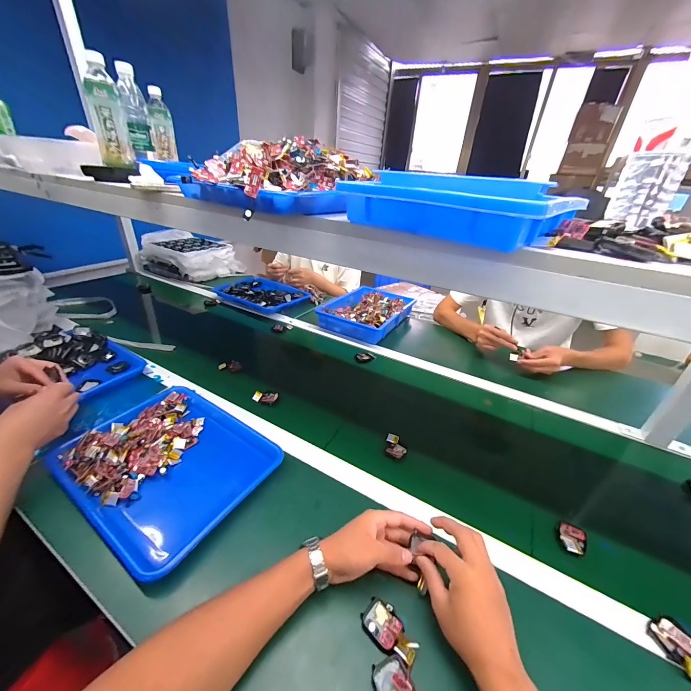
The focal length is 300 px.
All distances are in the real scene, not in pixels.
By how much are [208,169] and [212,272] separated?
98.8 cm

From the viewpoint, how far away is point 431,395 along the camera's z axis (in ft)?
2.714

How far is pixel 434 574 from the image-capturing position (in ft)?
1.177

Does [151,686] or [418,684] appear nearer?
[151,686]

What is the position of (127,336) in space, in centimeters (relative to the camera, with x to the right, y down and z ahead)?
(-97.1, -4.2, 134.3)

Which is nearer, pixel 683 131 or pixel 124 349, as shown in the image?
pixel 683 131

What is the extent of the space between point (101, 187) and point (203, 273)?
26.26 inches

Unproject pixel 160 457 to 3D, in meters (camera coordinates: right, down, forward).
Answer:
(-0.315, 0.191, 0.515)

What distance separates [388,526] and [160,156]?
3.365ft

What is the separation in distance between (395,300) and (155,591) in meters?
0.987

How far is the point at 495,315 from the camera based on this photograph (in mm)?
1030

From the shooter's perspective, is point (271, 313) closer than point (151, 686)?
No

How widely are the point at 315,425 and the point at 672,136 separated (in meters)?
0.779

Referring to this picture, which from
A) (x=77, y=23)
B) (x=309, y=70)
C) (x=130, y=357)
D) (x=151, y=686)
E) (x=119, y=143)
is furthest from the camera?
(x=309, y=70)

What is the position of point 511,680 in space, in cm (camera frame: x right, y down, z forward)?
(15.0, 30.3, 27.4)

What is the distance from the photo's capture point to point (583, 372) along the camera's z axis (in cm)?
90.4

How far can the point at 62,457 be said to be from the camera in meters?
0.503

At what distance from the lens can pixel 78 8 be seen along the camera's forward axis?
926mm

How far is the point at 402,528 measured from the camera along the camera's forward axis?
407 mm

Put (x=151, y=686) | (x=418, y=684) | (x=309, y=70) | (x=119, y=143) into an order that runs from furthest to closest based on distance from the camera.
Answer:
(x=309, y=70)
(x=119, y=143)
(x=418, y=684)
(x=151, y=686)

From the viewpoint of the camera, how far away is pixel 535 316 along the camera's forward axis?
3.260 ft

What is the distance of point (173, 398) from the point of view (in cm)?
62.4

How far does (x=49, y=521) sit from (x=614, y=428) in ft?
3.710
